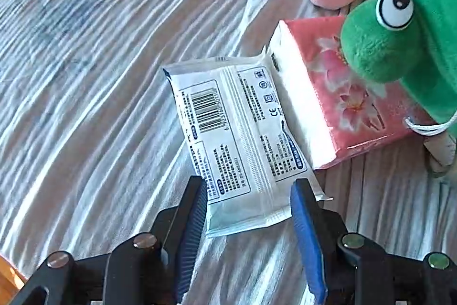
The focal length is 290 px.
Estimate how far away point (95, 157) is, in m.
0.17
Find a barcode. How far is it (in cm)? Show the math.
Pixel: (208, 109)
Opposite edges: (194, 114), (222, 106)
Span in pixels = √((222 - 194)² + (114 - 106)²) = 29 px
Physical span ≈ 1.7 cm
Distance = focal length × physical span / span in pixels = 290 × 1.7 / 29 = 17.0 cm
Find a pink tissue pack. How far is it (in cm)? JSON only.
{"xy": [341, 116], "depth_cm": 14.4}
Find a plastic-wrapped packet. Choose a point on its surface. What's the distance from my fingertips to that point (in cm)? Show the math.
Where the fingertips would meet: pixel (245, 187), depth ≈ 13.1 cm
Plastic-wrapped packet: pixel (242, 148), depth ≈ 16.0 cm
Ahead = object depth - fingertip depth = 16.0 - 13.1 = 2.9 cm
Right of the fingertips ≈ -0.1 cm
Down from the fingertips ≈ -1.4 cm
Distance = √(ahead² + right² + down²) = √(2.9² + (-0.1)² + (-1.4)²) = 3.2 cm
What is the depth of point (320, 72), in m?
0.15
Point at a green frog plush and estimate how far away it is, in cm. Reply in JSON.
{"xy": [450, 27], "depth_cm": 9.2}
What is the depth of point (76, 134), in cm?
17.4
